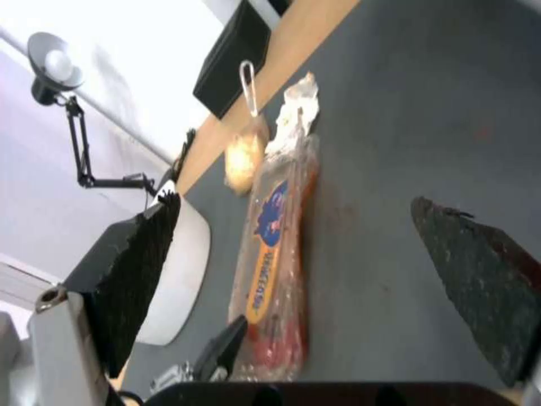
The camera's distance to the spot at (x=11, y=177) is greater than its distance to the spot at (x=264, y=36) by seventeen centimetres.
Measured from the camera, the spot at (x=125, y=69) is eighty-nine centimetres away.
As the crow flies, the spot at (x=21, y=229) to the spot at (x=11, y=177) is thirteen centimetres.
